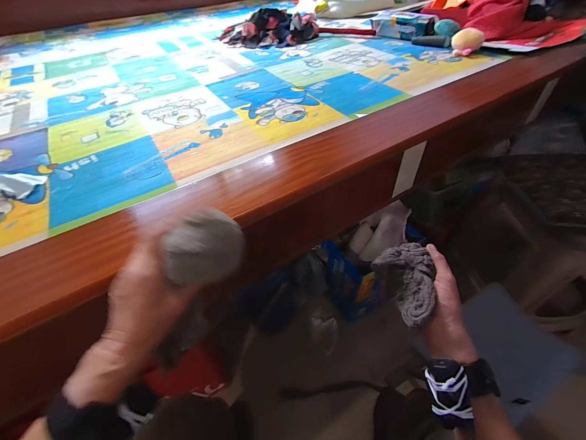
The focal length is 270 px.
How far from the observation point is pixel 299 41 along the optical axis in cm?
105.1

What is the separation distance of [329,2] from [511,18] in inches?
28.90

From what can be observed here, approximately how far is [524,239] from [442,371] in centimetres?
60.5

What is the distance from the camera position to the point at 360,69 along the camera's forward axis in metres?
0.846

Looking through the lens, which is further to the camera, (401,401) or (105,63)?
(105,63)

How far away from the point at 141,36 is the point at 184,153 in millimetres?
999

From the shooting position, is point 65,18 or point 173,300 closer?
point 173,300

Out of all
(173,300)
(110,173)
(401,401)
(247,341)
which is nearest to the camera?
(173,300)

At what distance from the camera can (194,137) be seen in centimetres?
62.6

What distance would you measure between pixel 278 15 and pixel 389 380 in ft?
4.467

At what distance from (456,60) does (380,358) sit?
3.261 ft

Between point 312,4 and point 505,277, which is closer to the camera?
point 505,277

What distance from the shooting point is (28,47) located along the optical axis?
1.092 metres

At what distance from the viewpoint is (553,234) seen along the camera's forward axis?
2.155 ft

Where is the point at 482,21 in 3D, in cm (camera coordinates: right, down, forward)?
(64.2, -67.2, 91.8)

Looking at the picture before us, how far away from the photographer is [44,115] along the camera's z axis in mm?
726

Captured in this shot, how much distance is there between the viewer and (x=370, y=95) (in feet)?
2.369

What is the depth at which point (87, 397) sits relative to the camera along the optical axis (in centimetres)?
24.4

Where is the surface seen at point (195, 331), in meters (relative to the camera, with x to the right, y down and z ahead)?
(-0.272, 0.311, 0.756)

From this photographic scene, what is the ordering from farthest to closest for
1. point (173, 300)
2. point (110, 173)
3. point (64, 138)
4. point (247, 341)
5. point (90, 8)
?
point (90, 8) > point (247, 341) > point (64, 138) > point (110, 173) > point (173, 300)

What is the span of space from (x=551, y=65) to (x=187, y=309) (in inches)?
43.20

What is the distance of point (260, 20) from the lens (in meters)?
1.054

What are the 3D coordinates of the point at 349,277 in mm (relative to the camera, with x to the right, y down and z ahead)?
(165, 168, 798)
